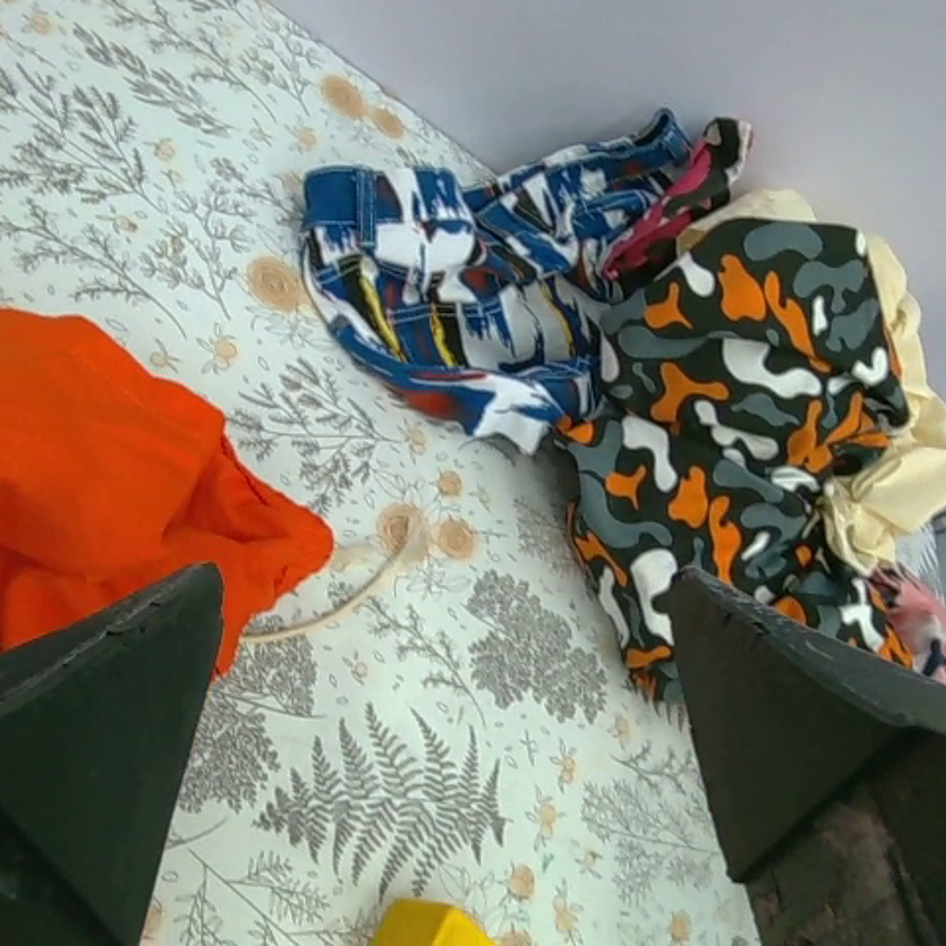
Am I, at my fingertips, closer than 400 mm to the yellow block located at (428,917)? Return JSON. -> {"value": true}
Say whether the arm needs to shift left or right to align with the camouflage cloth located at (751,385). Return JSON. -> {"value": "right"}
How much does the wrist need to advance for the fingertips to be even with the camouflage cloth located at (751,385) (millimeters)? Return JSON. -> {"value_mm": 264}
